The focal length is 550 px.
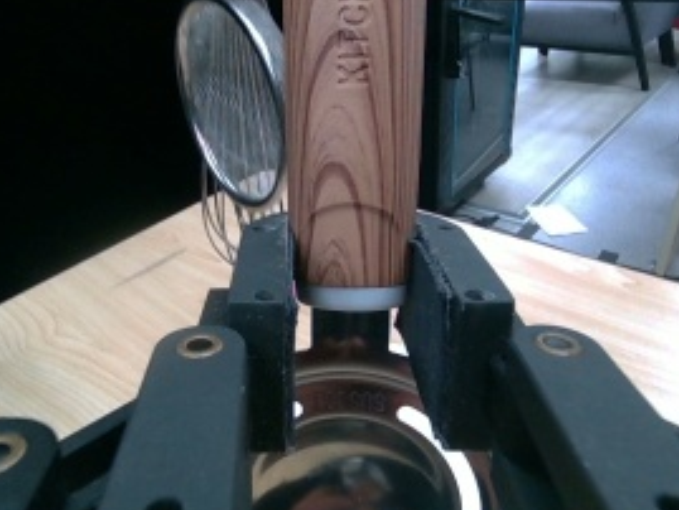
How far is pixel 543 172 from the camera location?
7.058 feet

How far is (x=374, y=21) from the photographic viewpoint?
0.289 ft

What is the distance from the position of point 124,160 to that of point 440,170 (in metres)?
0.909

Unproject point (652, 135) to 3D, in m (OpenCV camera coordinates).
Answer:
(1.323, -0.509, 2.361)

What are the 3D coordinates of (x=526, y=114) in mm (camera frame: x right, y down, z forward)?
(906, -684, 2695)

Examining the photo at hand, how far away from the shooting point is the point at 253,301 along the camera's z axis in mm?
75

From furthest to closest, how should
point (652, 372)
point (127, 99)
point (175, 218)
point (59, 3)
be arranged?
point (127, 99), point (59, 3), point (175, 218), point (652, 372)

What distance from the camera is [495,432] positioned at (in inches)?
3.02

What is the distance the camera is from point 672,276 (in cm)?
154.0

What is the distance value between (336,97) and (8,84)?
1154 millimetres

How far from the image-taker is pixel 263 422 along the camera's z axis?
7.8 cm

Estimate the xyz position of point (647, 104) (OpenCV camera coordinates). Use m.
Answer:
(1.475, -0.722, 2.670)

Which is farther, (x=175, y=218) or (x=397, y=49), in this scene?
(x=175, y=218)

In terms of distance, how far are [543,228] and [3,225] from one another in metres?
1.533

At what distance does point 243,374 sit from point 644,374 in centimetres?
39.3

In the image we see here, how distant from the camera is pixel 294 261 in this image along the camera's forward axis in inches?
3.89

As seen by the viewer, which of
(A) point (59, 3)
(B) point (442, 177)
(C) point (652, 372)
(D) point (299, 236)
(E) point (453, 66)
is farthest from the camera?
(B) point (442, 177)

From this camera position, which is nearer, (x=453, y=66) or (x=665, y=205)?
(x=453, y=66)

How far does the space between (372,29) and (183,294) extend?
0.447 meters

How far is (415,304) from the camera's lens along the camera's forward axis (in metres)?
0.093

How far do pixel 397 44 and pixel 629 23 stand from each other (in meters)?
3.090

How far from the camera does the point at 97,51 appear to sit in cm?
113.2
